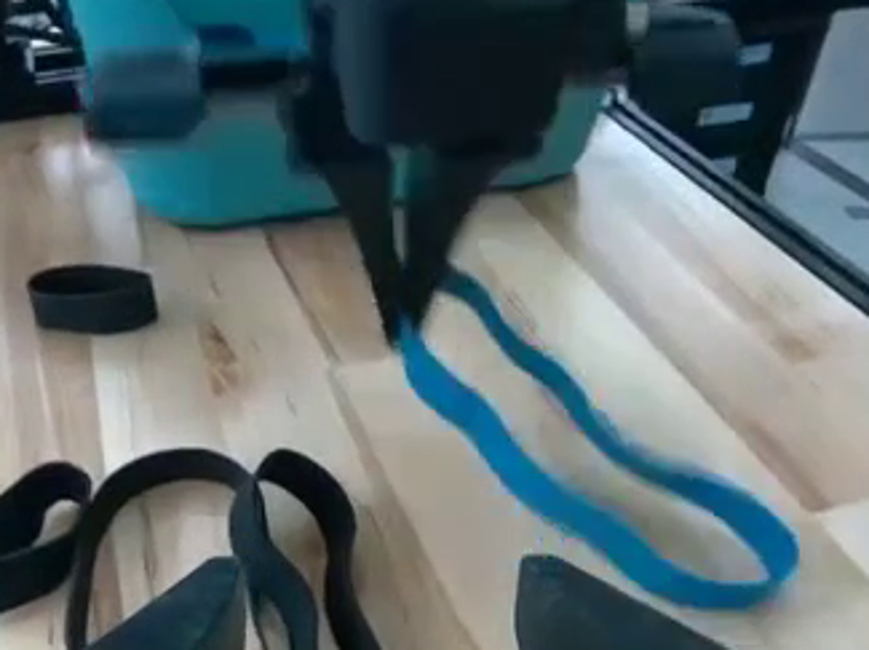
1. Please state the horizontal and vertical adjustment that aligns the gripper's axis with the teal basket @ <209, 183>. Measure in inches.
left 2.4 in, then up 1.3 in
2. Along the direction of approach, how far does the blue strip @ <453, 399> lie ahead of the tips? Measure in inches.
8.2 in
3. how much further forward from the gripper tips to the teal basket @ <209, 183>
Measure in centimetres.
32.8 cm
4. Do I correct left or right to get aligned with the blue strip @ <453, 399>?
right
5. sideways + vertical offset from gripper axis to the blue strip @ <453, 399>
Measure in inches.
right 1.6 in, then down 1.4 in
